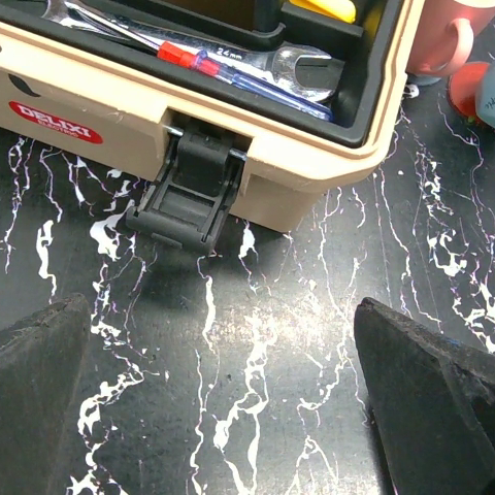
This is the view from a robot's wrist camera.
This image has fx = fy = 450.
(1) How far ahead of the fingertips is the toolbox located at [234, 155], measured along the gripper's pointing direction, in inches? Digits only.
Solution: 4.9
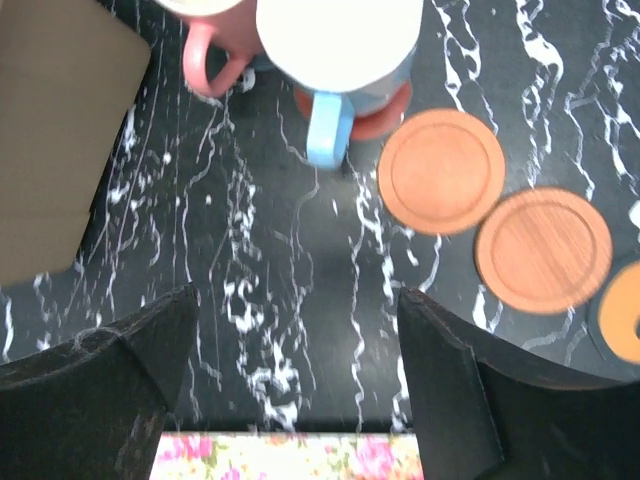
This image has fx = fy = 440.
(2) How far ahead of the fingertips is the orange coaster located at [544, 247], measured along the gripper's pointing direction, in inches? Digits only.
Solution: 4.3
